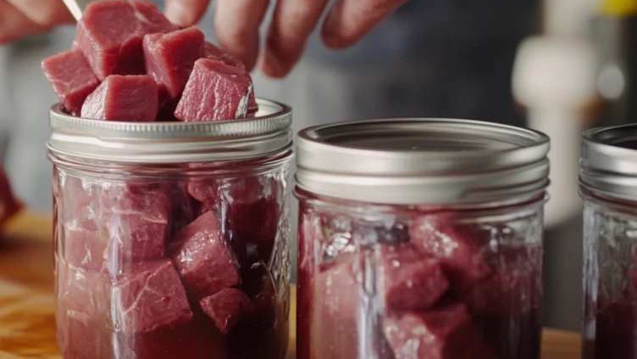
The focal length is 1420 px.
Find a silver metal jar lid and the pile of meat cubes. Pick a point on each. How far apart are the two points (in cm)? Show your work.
Silver metal jar lid: at (421, 162), depth ≈ 47.0 cm
Pile of meat cubes: at (146, 70), depth ≈ 55.0 cm
Gap in the image plane ≈ 10.0 cm
Depth gap = 55.0 - 47.0 = 8.0 cm
Distance = √(gap in the image plane² + depth gap²) = √(10.0² + 8.0²) = 12.8 cm
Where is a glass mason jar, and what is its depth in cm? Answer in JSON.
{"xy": [171, 238], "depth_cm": 51.2}
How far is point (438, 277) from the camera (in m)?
0.462
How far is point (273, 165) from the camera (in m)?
0.535
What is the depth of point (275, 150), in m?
0.533
